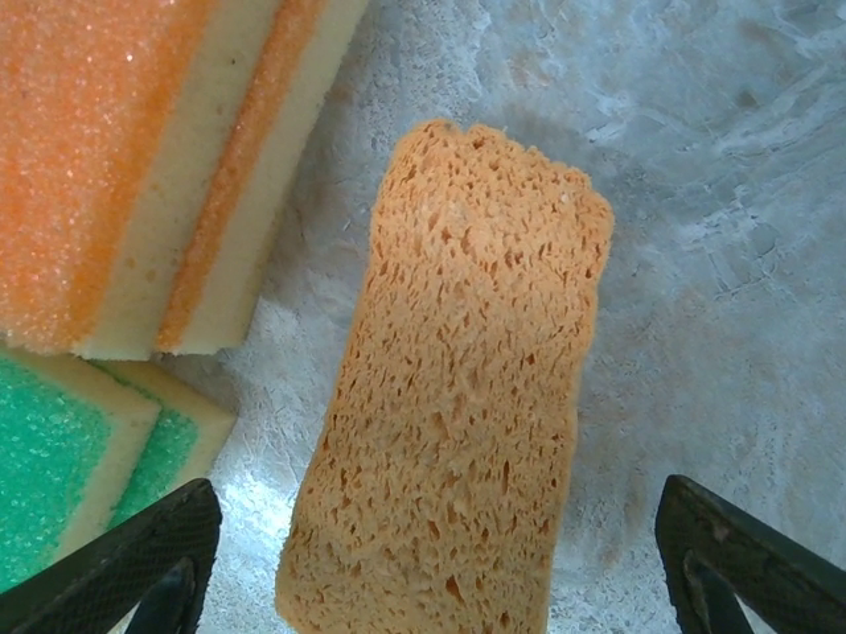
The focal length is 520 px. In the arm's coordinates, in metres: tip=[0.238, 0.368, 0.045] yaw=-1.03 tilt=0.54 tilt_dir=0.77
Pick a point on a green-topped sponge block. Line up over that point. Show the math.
Green-topped sponge block: pixel (53, 462)
Going straight down, the gripper lands at: (442, 497)
Error right in the picture: about -0.077 m
Error up in the picture: about 0.006 m
Picture right, in the arm's axes = (cos(yaw), sin(yaw)) = (cos(-1.03), sin(-1.03)) = (0.515, -0.857)
Picture up, in the arm's axes = (-sin(yaw), cos(yaw)) = (0.857, 0.515)
Move = error right * picture right + error up * picture up = -0.077 * (0.515, -0.857) + 0.006 * (0.857, 0.515) = (-0.035, 0.069) m
Target = tip + move = (0.238, 0.368) + (-0.035, 0.069) = (0.203, 0.437) m
Distance to move = sqrt((-0.035)^2 + 0.069^2) = 0.077 m
Lined up before moving (within 0.02 m)? 0.077 >= 0.02, so no
